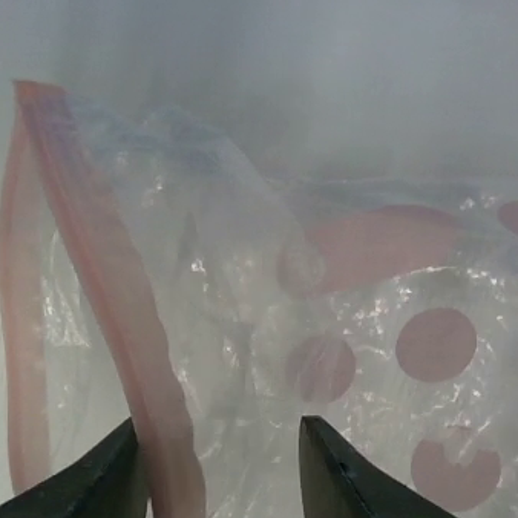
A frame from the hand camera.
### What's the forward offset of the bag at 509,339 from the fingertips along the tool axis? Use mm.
95 millimetres

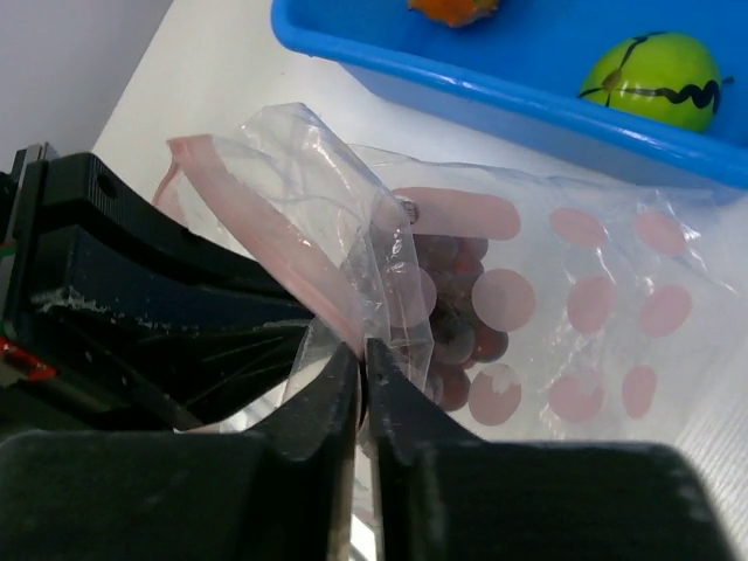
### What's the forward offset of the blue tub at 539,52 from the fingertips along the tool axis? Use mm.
326 millimetres

